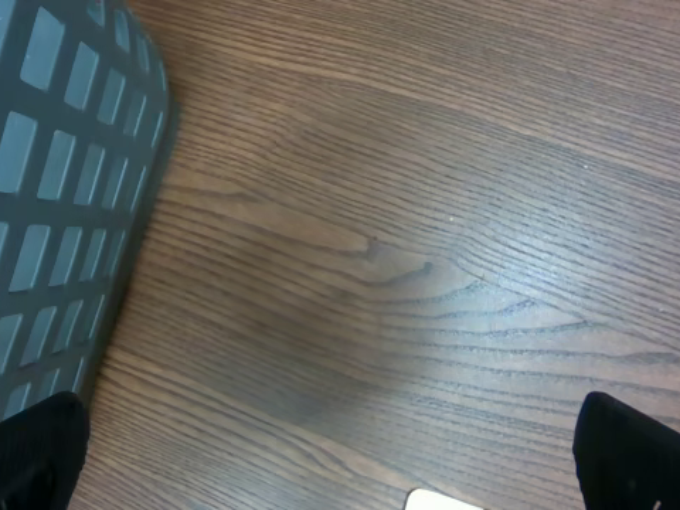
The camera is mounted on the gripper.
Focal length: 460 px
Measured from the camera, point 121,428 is 0.290 metres away.
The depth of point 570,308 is 0.271 metres.
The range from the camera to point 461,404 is 0.274 metres.
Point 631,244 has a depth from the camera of 0.269 metres.
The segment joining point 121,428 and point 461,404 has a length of 0.215 metres.
